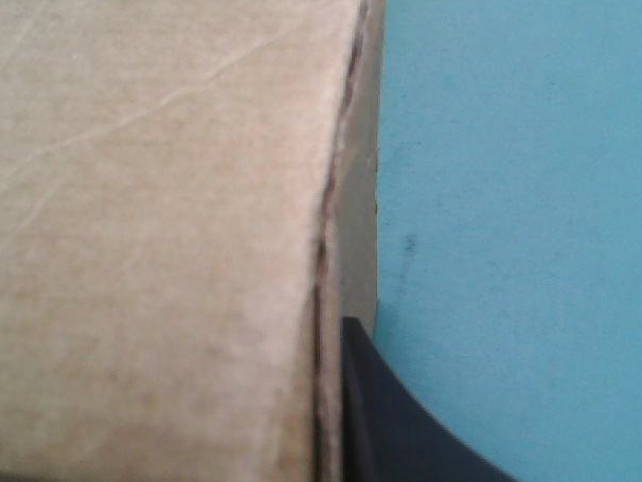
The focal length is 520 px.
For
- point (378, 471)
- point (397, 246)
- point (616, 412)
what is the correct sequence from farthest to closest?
1. point (397, 246)
2. point (616, 412)
3. point (378, 471)

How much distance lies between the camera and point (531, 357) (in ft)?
0.770

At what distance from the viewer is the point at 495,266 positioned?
25.1 cm

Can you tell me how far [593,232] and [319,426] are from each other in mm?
216

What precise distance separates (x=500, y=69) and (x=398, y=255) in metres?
0.121

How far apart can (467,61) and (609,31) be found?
0.076 m

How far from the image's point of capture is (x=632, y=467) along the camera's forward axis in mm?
215

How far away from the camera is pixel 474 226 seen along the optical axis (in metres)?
0.260

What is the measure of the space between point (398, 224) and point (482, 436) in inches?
4.06

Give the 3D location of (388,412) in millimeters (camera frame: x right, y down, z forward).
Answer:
(10, 26, 82)

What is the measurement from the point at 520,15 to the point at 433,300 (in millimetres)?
175

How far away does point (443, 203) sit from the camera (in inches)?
10.48

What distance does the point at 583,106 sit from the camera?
0.272 m

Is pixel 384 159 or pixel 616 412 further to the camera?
pixel 384 159

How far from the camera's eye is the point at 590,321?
236mm

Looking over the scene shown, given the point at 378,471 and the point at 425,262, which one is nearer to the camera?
the point at 378,471

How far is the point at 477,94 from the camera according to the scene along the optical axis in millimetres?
285

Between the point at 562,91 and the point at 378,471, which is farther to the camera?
the point at 562,91

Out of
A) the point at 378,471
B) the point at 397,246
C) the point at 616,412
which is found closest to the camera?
the point at 378,471

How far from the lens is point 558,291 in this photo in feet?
0.795

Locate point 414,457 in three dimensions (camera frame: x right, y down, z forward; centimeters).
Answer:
(1.2, 2.8, 7.0)

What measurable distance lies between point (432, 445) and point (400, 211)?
0.663ft

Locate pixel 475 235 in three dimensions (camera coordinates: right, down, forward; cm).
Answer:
(7.5, -0.3, 25.8)
